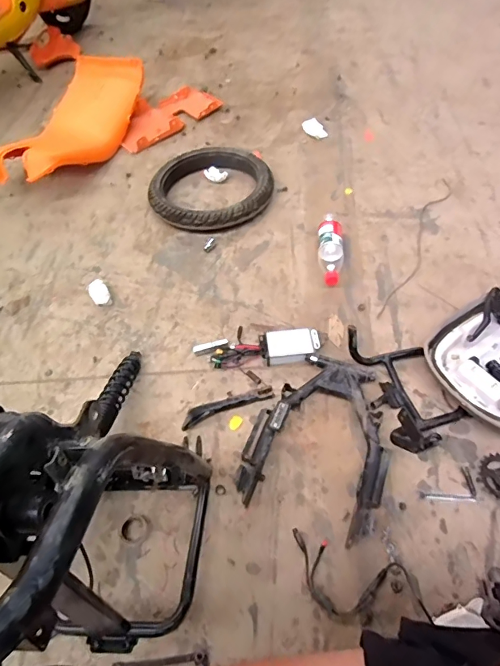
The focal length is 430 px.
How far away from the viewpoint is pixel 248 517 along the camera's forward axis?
29.41 inches

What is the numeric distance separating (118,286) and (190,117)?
2.634 ft

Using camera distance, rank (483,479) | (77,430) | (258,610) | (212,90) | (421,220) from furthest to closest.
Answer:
(212,90) > (421,220) > (483,479) > (258,610) > (77,430)

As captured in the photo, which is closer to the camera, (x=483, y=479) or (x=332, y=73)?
(x=483, y=479)

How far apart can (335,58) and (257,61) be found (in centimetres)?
32.2

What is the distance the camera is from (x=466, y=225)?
1.12 meters

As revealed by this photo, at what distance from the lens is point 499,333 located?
0.88 m

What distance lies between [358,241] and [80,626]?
3.222 feet

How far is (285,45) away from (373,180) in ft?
3.29

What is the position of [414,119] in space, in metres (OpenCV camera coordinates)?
(0.555, -0.721, 1.435)

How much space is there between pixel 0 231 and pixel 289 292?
853 millimetres

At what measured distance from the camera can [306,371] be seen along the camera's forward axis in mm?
911

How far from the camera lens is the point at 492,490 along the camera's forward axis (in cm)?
73.1

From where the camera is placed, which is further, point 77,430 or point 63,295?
point 63,295

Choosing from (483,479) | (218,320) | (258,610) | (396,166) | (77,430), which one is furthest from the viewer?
(396,166)

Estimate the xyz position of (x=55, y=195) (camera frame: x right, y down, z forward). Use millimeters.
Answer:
(-600, -426, 1329)

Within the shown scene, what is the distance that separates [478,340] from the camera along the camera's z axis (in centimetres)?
89.8

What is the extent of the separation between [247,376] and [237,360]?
4.6 cm

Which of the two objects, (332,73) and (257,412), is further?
(332,73)

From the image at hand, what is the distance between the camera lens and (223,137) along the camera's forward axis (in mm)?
1475

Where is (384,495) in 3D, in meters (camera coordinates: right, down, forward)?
(0.232, 0.281, 0.747)

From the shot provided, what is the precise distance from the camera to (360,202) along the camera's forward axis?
3.973 feet

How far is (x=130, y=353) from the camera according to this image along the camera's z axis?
3.125 ft
